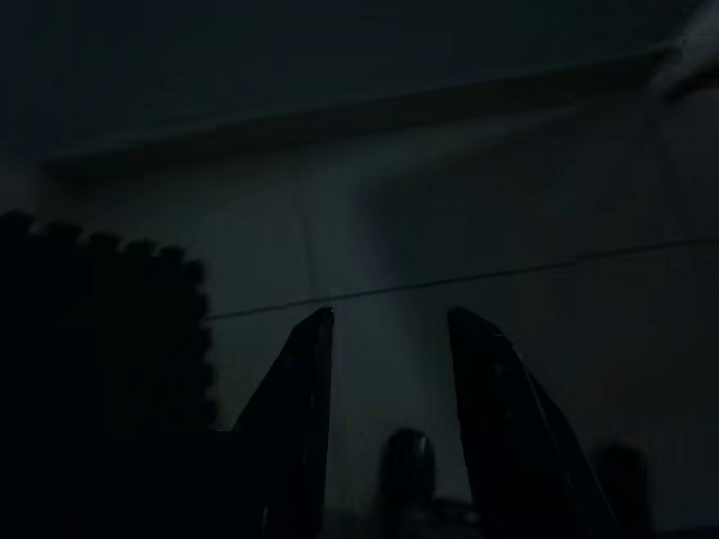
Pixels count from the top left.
From where the picture was taken, the surface at (573,113) is about 763 millimetres away.
The surface at (460,295) is at a depth of 678 millimetres.
From where the picture was taken, the surface at (316,293) is about 689 millimetres away.
The segment joining the surface at (573,113) and the surface at (227,370) has a length of 706 millimetres.
The camera is separated from the surface at (512,137) by 764 millimetres.
The camera's distance to the surface at (188,247) comes out to 733 millimetres.
The vector from the surface at (460,295) to the surface at (349,489) has a length of 316 millimetres.
The z-distance from the camera to the surface at (349,489) is 615 millimetres.
